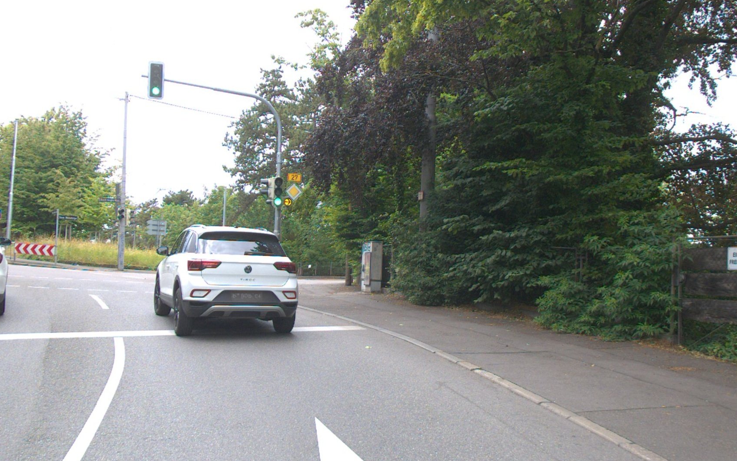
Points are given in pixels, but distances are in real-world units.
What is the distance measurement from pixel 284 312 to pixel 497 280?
199 inches

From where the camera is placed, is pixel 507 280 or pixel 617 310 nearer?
pixel 617 310

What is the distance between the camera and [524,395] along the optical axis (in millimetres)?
6856

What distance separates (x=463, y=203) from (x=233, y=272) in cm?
657

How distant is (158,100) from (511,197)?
11.3 metres

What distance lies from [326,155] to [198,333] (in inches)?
256

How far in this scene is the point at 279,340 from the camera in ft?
32.4

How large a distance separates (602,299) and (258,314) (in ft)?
18.7

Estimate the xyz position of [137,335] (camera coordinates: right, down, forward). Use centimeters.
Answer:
(-341, 147, 1029)

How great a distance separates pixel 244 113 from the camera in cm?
5517

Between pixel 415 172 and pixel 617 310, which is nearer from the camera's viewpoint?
pixel 617 310

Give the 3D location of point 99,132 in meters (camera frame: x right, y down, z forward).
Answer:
(-21.79, -7.60, 56.48)

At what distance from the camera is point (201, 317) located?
9307 millimetres

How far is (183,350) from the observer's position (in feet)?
29.5

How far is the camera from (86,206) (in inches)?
1978

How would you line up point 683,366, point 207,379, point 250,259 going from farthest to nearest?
point 250,259, point 683,366, point 207,379

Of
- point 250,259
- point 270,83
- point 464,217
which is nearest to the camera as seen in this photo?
point 250,259

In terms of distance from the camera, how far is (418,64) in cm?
1330

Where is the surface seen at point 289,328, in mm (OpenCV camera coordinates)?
(-1165, 1375, 10351)

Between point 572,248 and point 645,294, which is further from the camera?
point 572,248

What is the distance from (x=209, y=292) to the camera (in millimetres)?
9267

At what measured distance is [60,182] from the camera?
45769 mm

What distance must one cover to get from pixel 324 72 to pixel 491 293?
7783 mm
